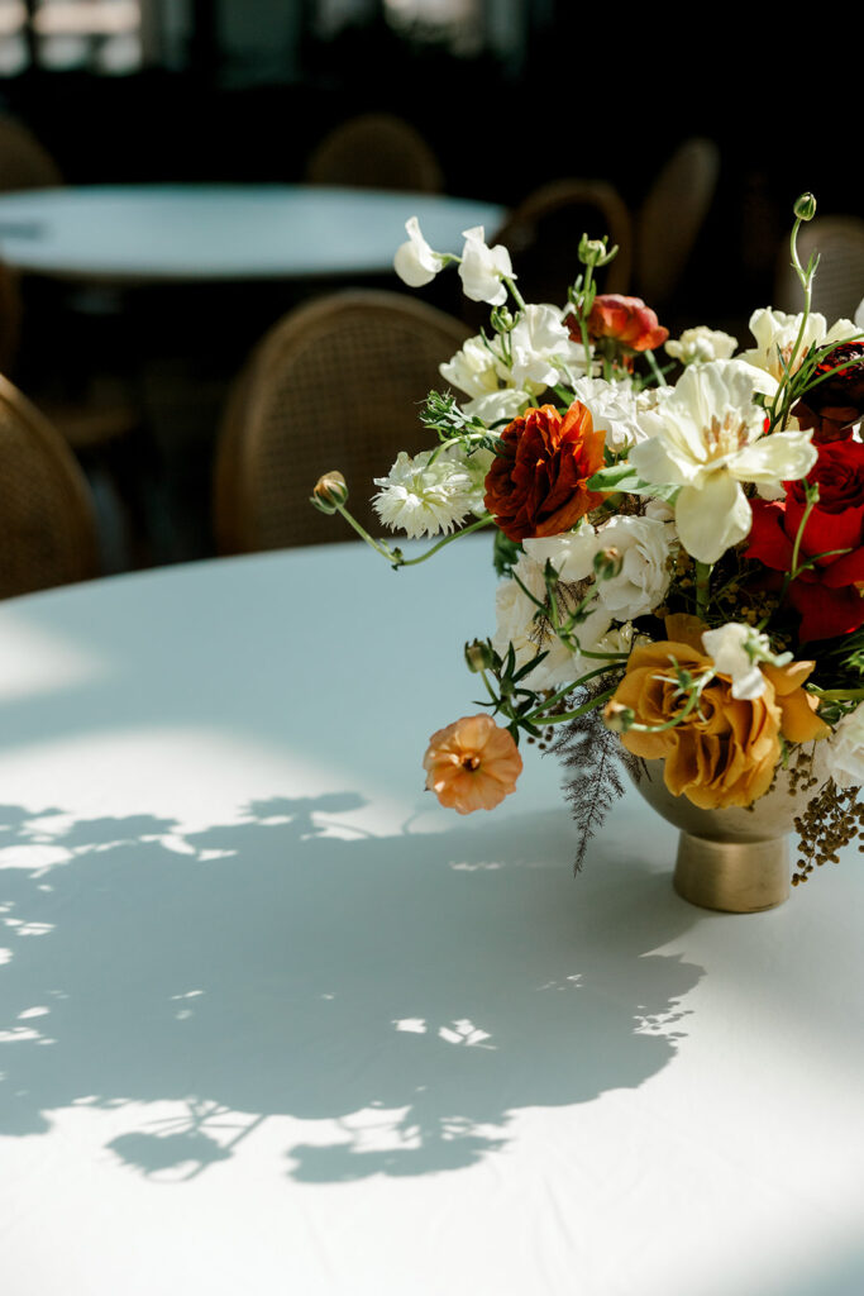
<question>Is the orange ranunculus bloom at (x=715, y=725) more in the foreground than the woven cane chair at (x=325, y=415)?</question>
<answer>Yep.</answer>
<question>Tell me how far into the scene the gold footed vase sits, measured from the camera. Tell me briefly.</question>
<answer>Somewhere near 1.72 m.</answer>
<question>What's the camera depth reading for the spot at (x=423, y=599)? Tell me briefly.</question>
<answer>Roughly 2.40 m.</answer>
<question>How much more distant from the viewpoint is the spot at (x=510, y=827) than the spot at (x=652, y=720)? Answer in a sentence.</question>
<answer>The spot at (x=510, y=827) sits 0.40 m further back.</answer>
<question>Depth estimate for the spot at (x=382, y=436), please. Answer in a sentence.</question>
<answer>Its depth is about 3.17 m.</answer>
